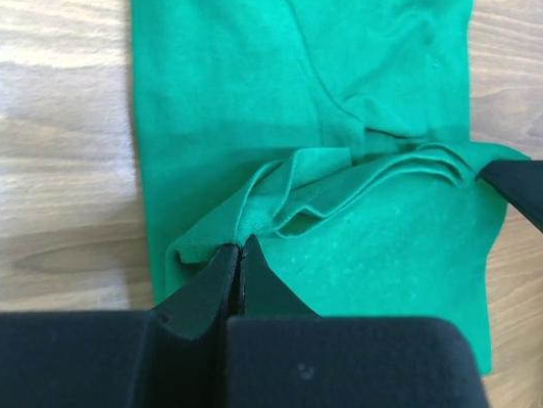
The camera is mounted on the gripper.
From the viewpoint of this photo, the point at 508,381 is 37.5 cm away.
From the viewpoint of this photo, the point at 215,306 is 8.2 cm away.
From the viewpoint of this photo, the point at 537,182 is 23.7 cm away.
